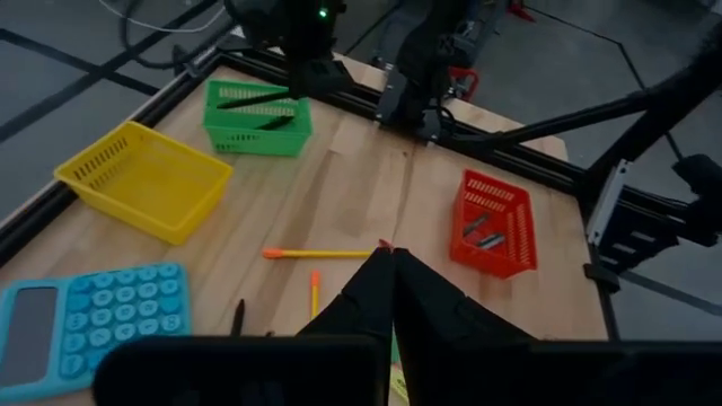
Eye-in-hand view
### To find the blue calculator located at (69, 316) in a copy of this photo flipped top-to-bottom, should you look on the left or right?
left

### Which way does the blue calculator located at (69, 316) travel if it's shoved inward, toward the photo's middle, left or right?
right

